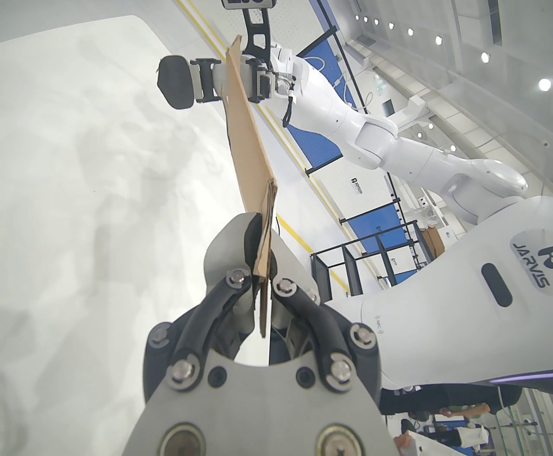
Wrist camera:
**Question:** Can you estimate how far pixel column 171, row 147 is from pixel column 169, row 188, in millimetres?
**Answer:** Around 94mm.

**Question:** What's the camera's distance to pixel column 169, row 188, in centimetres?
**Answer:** Around 35.0cm.

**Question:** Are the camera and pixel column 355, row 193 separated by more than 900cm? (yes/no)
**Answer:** No.

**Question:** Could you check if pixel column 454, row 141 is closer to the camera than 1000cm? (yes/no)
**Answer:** Yes.

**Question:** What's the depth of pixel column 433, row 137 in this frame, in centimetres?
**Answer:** Around 458.4cm.

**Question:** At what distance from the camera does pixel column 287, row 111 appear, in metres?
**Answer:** Around 0.346m.

